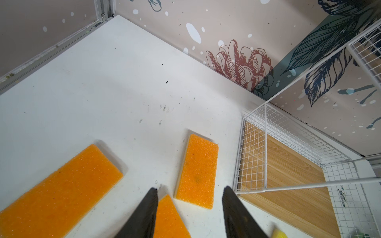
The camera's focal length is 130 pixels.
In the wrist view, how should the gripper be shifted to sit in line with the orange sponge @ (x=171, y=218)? Left 2.7 centimetres, then down 13.6 centimetres
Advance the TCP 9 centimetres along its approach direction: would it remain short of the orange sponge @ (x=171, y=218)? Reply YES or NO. NO
